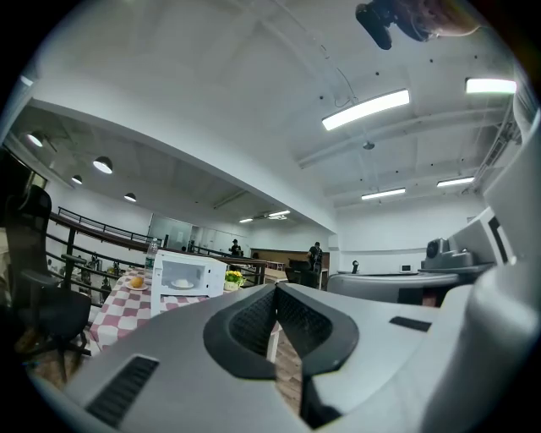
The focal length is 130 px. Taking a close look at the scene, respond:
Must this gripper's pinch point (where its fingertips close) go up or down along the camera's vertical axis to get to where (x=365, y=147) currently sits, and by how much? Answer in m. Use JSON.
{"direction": "up", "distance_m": 1.209}

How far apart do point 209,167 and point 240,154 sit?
611 millimetres

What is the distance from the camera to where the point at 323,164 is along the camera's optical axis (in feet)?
10.20

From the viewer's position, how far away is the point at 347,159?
9.140 ft

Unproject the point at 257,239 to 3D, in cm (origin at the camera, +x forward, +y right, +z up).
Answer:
(605.0, -72.7, -101.5)

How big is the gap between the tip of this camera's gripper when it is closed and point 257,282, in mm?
2238

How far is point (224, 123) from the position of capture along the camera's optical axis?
1.77m

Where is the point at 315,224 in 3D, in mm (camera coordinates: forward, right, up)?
(3719, 1296, -177)

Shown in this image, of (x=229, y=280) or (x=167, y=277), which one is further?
(x=229, y=280)

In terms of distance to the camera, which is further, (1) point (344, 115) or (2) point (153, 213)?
(2) point (153, 213)

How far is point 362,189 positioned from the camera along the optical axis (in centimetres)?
340.1

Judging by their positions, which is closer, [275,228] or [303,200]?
[303,200]

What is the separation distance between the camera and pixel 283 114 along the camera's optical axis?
2.08 m

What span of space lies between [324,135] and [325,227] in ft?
8.71

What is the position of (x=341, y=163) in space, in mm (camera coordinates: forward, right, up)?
(2963, 1819, 1447)

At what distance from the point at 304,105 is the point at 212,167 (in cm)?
196.9

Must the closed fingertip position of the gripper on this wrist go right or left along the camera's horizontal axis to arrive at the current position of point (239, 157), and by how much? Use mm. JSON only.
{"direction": "left", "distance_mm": 547}

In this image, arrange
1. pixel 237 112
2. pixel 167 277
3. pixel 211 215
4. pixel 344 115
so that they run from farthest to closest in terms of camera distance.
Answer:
pixel 211 215
pixel 237 112
pixel 344 115
pixel 167 277

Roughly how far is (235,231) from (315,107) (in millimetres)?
5484

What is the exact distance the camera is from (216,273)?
31.11 inches

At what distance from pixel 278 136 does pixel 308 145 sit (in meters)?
0.74

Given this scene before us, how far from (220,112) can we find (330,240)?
5.04m

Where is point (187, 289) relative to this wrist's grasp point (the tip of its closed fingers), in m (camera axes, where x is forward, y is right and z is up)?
(0.555, -0.552, -0.401)

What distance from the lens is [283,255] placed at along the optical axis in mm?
5425

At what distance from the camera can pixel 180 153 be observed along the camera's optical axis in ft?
4.36

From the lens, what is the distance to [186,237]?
5.00 metres

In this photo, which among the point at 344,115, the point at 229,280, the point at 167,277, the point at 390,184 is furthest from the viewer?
the point at 390,184
